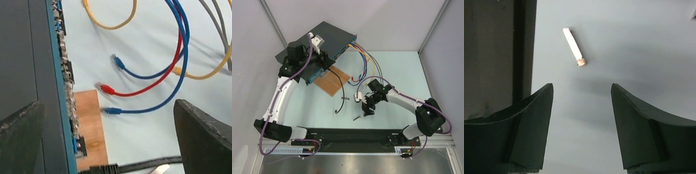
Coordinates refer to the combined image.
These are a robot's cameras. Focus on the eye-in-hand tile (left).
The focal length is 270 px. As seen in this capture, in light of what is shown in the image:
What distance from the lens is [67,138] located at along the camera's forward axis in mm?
184

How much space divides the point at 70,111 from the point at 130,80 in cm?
34.6

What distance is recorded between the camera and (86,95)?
0.517m

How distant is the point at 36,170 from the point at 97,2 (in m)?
0.511

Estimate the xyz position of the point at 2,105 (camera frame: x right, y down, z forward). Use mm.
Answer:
(-84, 13, 195)

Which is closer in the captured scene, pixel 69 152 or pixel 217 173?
pixel 217 173

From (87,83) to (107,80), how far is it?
0.131ft

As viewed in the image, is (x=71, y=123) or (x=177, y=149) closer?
(x=71, y=123)

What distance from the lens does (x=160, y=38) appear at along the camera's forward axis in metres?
0.583

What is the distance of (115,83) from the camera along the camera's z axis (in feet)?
1.761

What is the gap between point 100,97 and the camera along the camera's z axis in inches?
20.62

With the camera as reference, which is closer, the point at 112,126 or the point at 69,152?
the point at 69,152

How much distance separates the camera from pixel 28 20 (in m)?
0.228

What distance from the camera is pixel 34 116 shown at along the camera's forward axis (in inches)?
5.21

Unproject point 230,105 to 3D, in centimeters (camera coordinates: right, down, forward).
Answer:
(22.5, 3.7, 52.7)

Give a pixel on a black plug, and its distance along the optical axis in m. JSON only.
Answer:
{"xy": [99, 172], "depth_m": 0.195}

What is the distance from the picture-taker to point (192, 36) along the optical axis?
591 millimetres

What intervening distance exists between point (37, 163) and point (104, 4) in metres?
0.504
